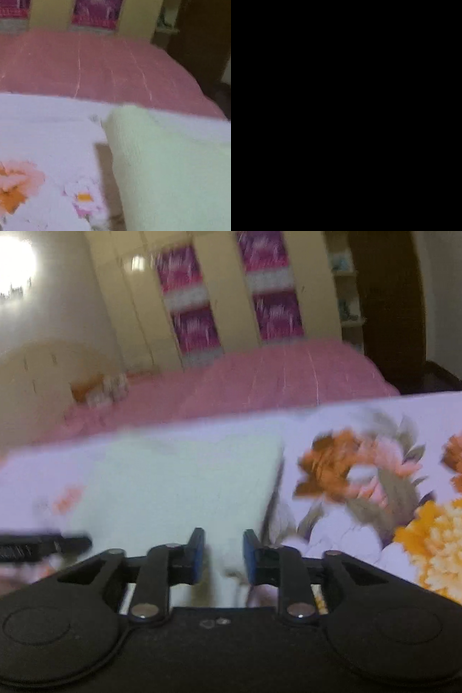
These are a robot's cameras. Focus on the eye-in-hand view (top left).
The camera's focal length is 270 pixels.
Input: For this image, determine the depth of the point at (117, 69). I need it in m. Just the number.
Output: 1.318
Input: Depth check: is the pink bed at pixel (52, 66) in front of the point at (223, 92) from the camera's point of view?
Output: Yes
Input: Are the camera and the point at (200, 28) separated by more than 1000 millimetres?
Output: Yes
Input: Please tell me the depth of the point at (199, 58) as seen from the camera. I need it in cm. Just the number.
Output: 305.5
